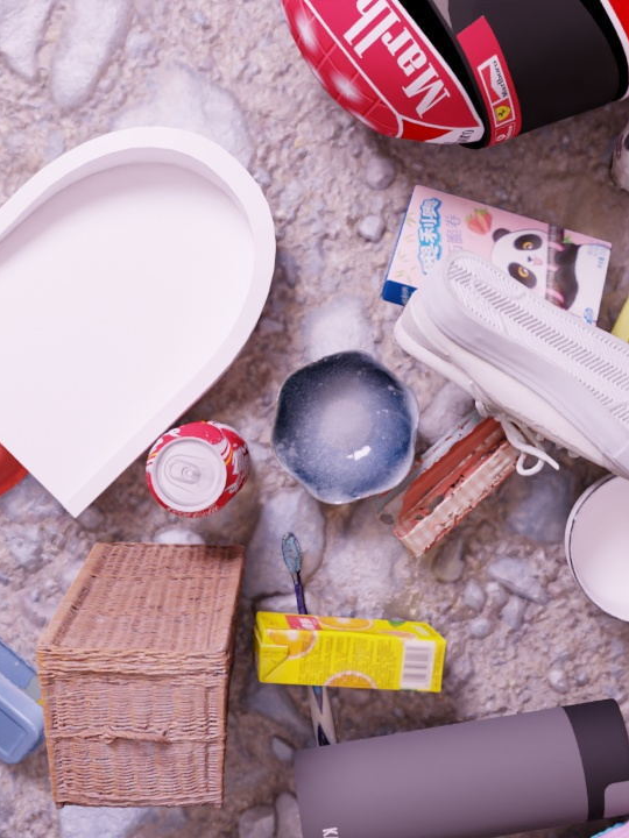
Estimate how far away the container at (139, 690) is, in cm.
72.8
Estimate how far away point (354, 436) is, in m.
0.761
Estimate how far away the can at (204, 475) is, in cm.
76.6
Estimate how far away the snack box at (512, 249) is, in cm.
77.6
